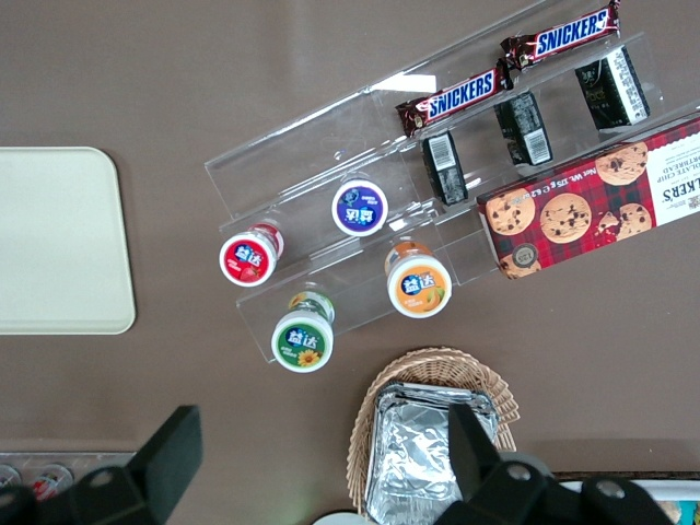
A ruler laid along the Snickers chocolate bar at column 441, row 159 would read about seventy-one millimetres.
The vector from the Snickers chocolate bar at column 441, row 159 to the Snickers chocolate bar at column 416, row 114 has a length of sixty-three millimetres.
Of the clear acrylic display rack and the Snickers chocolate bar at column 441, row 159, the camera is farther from the clear acrylic display rack.
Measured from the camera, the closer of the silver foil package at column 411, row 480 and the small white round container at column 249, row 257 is the small white round container.
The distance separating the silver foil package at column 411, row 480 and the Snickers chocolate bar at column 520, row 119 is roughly four hundred forty-six millimetres.
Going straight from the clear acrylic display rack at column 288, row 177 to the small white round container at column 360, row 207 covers one hundred ninety-four millimetres.
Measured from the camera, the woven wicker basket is five hundred ninety-seven millimetres away.
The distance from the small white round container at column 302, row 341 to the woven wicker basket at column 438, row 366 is two hundred sixty-eight millimetres.
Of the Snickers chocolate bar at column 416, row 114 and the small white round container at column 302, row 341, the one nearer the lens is the small white round container.
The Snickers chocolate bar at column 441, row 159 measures thirty-two millimetres across.
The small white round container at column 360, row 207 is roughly fifty-one millimetres across.
